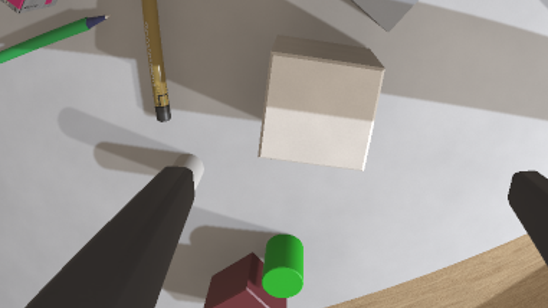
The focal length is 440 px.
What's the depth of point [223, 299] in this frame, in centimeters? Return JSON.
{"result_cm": 28.7}

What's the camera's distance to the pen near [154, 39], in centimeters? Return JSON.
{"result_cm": 25.0}

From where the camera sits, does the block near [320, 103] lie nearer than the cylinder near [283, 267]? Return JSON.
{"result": true}

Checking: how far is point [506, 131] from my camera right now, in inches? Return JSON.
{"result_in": 10.5}

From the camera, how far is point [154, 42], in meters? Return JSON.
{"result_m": 0.250}

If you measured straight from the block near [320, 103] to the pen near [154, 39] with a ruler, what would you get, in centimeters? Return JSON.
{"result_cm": 11.0}

